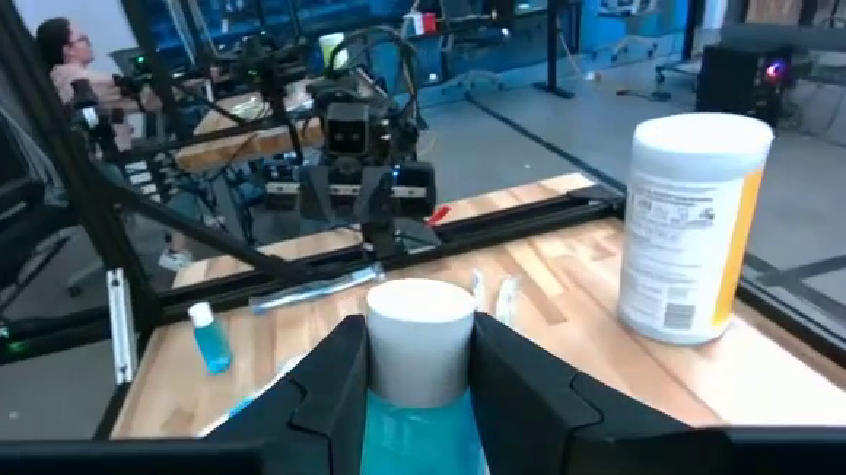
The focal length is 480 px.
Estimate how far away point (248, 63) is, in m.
1.593
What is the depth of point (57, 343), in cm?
70.0
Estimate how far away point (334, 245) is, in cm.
81.9
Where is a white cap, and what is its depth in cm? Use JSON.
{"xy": [419, 319], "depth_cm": 9.4}
